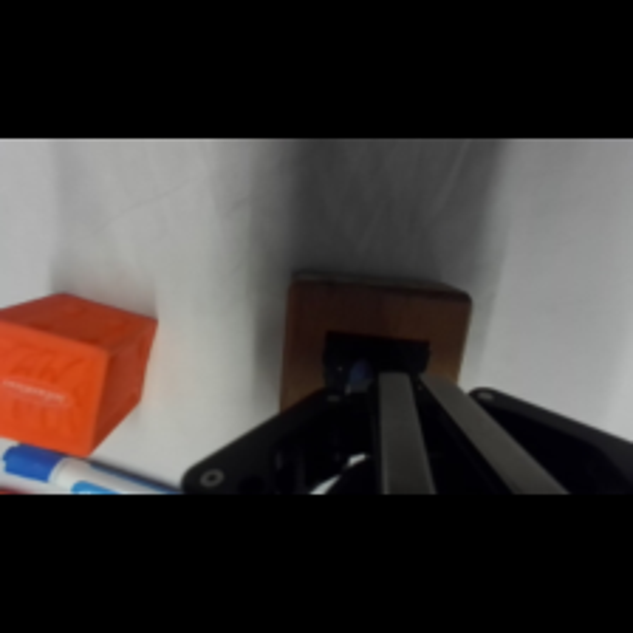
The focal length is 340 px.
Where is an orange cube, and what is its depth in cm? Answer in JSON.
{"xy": [72, 368], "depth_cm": 15.0}
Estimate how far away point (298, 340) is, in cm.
16.2
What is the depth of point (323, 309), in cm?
15.9
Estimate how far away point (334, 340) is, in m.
0.162
